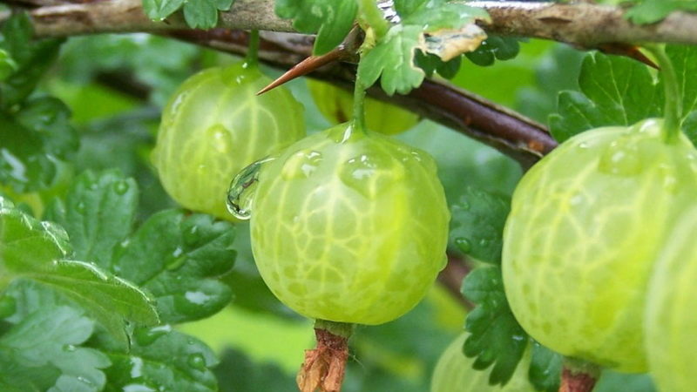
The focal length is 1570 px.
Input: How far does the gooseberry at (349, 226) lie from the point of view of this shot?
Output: 11.8 cm
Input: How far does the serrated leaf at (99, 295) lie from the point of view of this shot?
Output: 12.7 cm
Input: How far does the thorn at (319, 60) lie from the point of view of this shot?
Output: 12.3 cm
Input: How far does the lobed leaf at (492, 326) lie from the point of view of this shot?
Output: 14.3 cm
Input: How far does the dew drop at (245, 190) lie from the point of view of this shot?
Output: 13.4 cm
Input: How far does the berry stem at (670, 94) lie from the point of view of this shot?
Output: 11.3 cm
